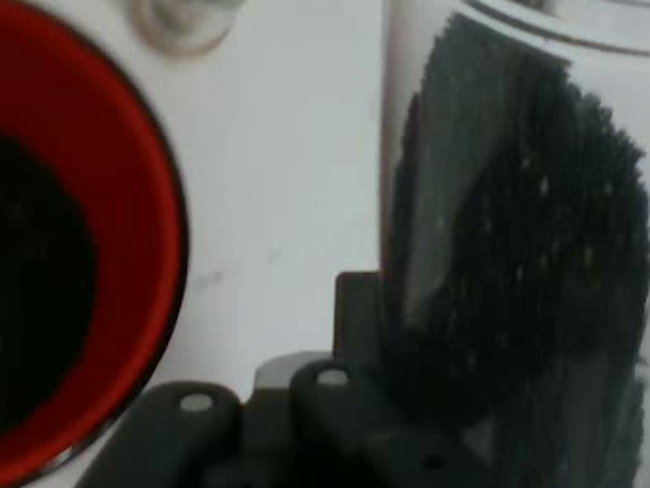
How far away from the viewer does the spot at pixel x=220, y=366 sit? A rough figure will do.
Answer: The spot at pixel x=220, y=366 sits about 429 mm away.
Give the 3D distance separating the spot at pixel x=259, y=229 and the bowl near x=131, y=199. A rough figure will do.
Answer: I get 79 mm.
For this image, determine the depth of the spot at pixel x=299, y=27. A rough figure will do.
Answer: 461 mm.
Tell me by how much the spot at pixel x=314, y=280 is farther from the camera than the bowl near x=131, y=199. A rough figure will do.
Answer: My estimate is 73 mm.
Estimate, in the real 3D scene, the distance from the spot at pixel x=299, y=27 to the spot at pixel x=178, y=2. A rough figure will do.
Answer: The distance is about 91 mm.
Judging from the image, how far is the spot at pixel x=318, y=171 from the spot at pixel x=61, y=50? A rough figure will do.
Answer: approx 125 mm
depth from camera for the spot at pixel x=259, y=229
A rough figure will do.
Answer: I'd say 443 mm.
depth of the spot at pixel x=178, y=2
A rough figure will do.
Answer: Somewhere near 379 mm.
